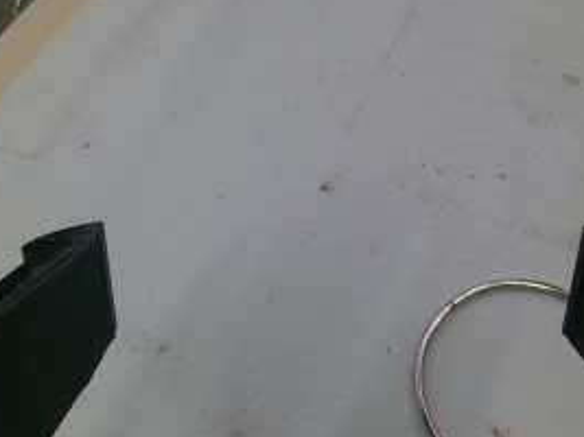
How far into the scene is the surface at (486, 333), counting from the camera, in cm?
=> Approximately 20.6cm.
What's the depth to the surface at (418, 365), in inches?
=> Approximately 8.0in.
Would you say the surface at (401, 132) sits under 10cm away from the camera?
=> Nope.
